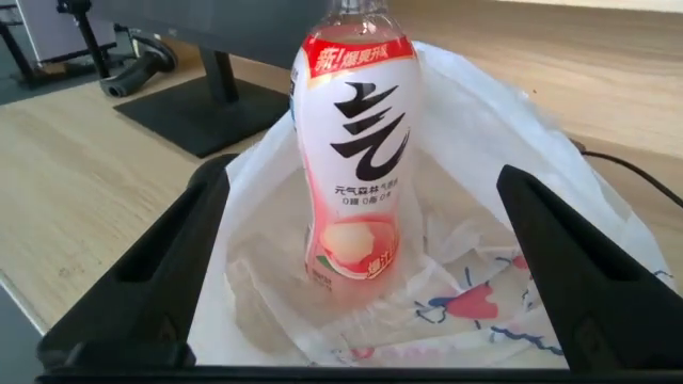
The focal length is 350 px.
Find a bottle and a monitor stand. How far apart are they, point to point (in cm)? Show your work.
Bottle: at (356, 79), depth ≈ 14.2 cm
Monitor stand: at (207, 112), depth ≈ 49.7 cm
Offset in the image plane ≈ 20.6 cm
Depth offset = 49.7 - 14.2 = 35.5 cm
Total distance = sqrt(offset in the image plane^2 + depth offset^2) = sqrt(20.6^2 + 35.5^2) = 41.0 cm
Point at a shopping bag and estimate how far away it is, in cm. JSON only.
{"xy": [456, 316], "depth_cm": 23.7}
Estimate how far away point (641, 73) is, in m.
0.39
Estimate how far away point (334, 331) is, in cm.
22.8
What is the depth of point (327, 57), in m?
0.14
